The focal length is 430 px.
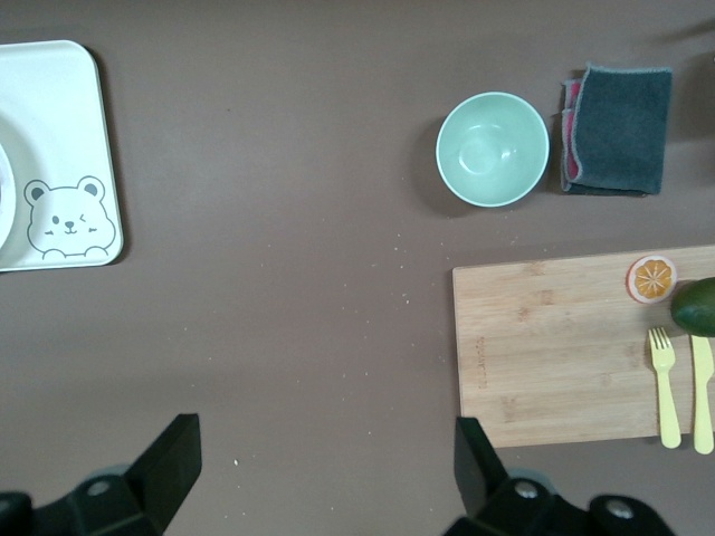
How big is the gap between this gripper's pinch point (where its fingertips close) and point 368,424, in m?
0.435

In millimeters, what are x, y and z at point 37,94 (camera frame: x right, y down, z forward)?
(-393, -214, 522)

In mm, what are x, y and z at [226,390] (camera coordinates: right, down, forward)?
(-179, 161, 574)

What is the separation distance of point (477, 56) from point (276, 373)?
46.1cm

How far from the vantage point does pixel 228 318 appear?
559 mm

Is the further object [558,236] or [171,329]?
[171,329]

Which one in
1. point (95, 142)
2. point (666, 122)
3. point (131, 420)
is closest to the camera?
point (666, 122)

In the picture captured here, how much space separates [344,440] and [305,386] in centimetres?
9.1

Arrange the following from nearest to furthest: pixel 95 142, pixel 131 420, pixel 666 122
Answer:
pixel 666 122 → pixel 95 142 → pixel 131 420

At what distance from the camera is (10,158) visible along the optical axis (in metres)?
0.536

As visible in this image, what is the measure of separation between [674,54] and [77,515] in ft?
2.130

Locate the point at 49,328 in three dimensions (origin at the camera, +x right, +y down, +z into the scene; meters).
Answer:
(-0.414, 0.079, 0.571)

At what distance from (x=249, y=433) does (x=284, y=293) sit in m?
0.202

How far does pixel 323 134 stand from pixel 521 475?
51.0 centimetres

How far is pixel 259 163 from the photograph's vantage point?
526 mm

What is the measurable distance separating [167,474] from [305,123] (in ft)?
1.503

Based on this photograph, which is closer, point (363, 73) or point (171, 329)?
point (363, 73)

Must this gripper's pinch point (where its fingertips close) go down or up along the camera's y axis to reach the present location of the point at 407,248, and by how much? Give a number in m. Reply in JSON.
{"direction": "up", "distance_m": 0.086}

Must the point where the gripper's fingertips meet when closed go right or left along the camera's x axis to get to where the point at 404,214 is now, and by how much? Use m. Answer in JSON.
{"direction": "right", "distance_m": 0.065}

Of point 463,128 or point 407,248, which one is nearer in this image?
point 463,128

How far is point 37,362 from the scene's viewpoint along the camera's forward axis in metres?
0.579

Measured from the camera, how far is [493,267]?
1.713ft

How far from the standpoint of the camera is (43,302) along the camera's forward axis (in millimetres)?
566

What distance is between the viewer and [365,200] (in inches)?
20.79

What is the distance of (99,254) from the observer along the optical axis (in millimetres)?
548

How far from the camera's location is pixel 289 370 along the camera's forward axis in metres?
0.566

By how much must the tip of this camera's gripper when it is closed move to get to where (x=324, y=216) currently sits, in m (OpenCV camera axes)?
(-0.033, -0.126, 0.369)
